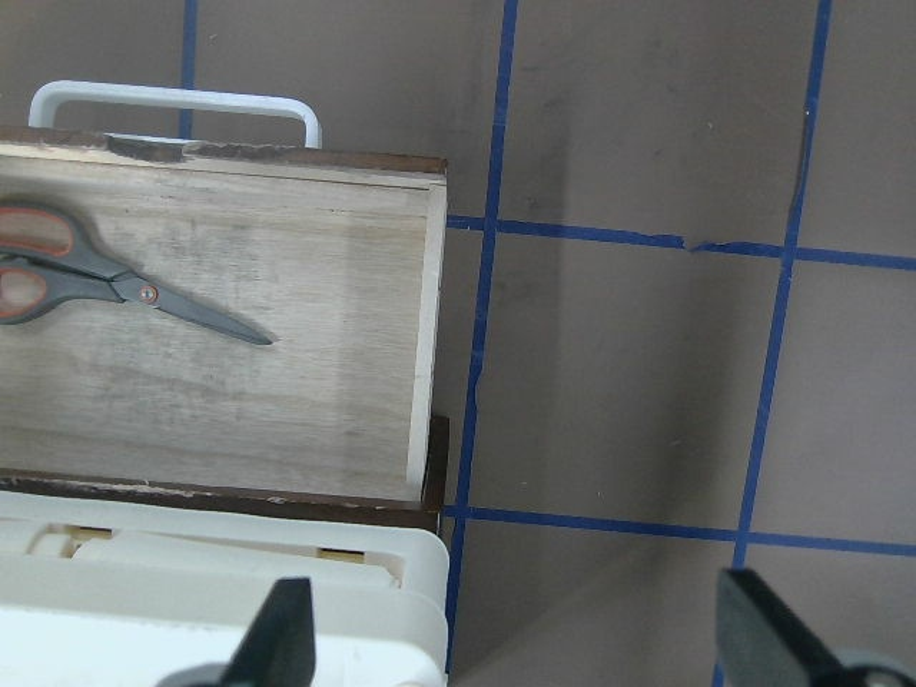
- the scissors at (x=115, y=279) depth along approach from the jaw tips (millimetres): 253
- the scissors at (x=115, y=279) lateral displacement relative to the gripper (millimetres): 226 left
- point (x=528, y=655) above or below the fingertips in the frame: below
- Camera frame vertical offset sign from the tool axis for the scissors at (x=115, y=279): up
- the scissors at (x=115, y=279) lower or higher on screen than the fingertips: higher
